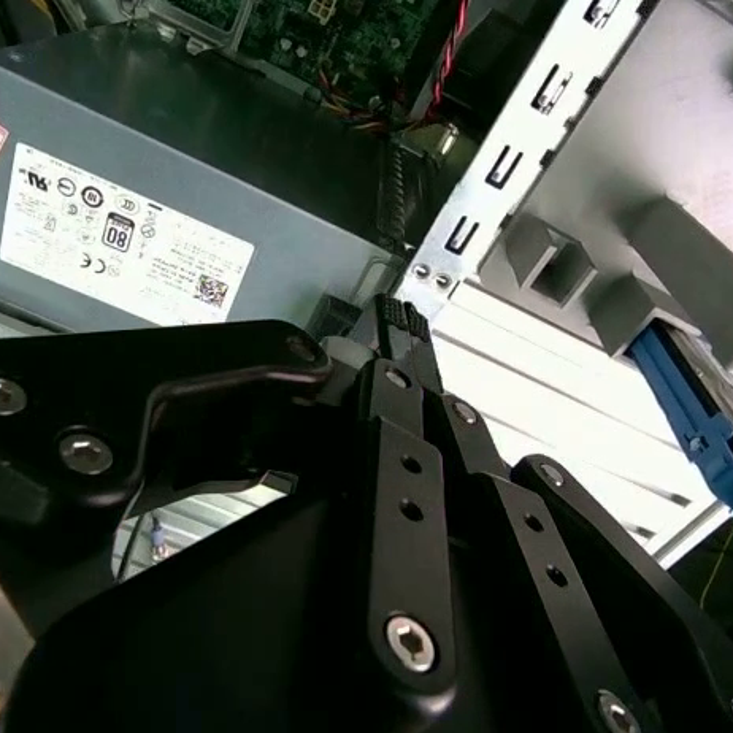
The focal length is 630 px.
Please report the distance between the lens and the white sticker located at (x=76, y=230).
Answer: It's 20.3 cm away.
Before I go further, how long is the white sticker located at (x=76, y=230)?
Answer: I make the white sticker located at (x=76, y=230) about 7.6 cm.
